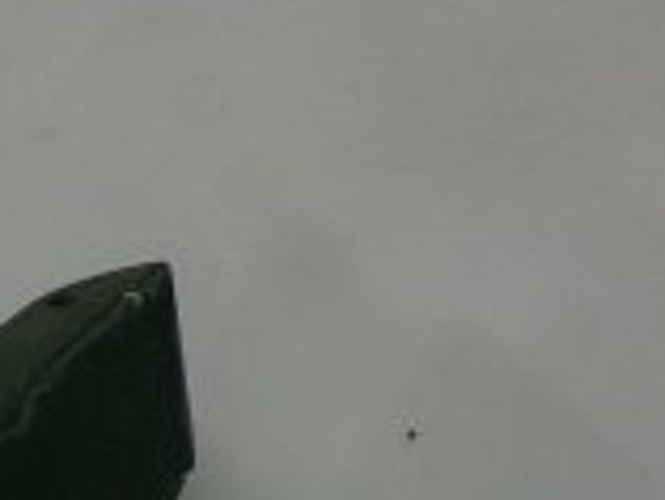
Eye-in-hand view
Prompt: what is distance of the spot at (95, 197) to the camera
[centimeters] Answer in a sentence.
Response: The spot at (95, 197) appears at a camera distance of 14.9 cm.

Prompt: Out of the spot at (209, 366) and the spot at (141, 358), which is closer in? Answer in a sentence.
Response: For the spot at (209, 366) versus the spot at (141, 358), closer to the camera is the spot at (141, 358).

Prompt: The spot at (99, 82) — depth (centimeters)? Answer in a sentence.
Response: The spot at (99, 82) appears at a camera distance of 16.0 cm.

